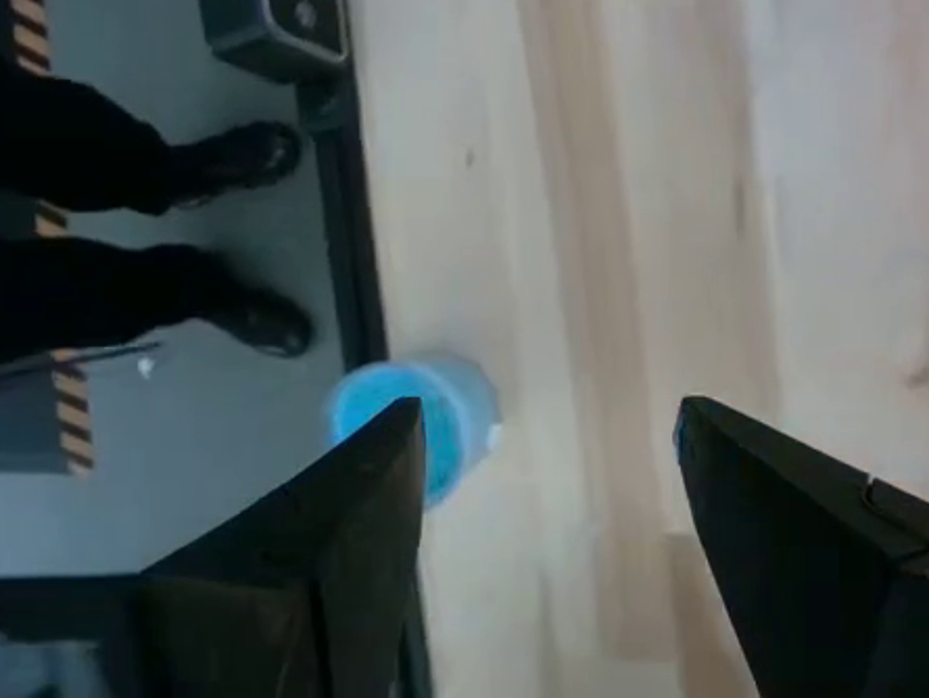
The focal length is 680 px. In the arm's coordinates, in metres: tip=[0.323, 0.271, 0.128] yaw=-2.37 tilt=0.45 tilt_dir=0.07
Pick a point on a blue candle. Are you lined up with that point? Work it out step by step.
Blue candle: at (458, 400)
Spot straight below the gripper: (668, 345)
Error right in the image ≈ -0.061 m
Error up in the image ≈ -0.016 m
Image right, in the arm's axes = (cos(yaw), sin(yaw)) = (cos(-2.37), sin(-2.37)) = (-0.717, -0.697)
Image up, in the arm's axes = (-sin(yaw), cos(yaw)) = (0.697, -0.717)
Move = error right × image right + error up × image up = -0.061 × (-0.717, -0.697) + (-0.016) × (0.697, -0.717) = (0.033, 0.054) m
Goal = tip + move = (0.323, 0.271) + (0.033, 0.054) = (0.356, 0.325) m
Distance to move = √(0.033² + 0.054²) = 0.063 m
Lined up (within 0.02 m)? 0.063 ≥ 0.02, so no
